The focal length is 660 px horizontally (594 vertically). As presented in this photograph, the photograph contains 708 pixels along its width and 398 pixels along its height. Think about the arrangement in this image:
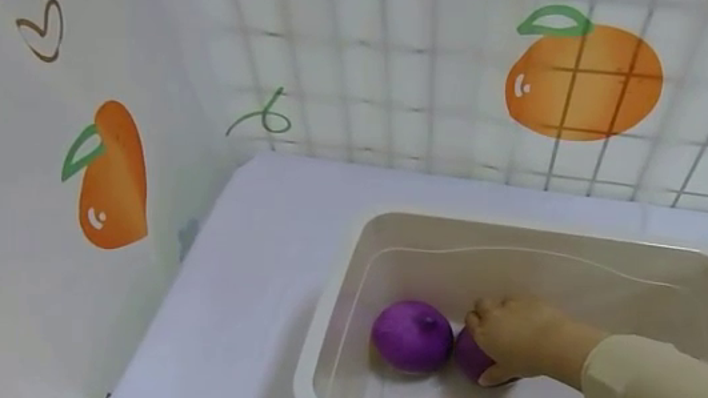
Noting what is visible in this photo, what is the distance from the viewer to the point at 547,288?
0.591 meters

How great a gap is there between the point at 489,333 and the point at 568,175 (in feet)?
1.084

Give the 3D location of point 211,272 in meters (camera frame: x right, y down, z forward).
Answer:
(-0.159, 0.092, 0.754)

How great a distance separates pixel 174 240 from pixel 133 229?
0.200 m

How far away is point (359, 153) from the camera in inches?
34.14

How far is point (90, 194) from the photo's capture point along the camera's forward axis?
609 millimetres

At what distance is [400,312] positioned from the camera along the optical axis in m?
0.615

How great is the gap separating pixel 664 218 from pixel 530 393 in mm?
331

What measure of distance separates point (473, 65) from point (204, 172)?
39.5cm

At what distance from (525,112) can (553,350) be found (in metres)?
0.363

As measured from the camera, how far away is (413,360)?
0.597 meters

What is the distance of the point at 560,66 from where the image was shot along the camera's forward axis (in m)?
0.665

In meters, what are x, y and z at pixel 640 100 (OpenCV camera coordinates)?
(0.296, -0.113, 0.673)

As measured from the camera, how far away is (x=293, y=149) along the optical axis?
892 millimetres

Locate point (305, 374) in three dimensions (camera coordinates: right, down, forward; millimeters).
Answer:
(-35, 139, 463)

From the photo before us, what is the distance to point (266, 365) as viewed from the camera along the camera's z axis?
0.657 meters

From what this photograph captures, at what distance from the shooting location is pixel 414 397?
626 millimetres

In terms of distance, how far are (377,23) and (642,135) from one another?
12.23 inches
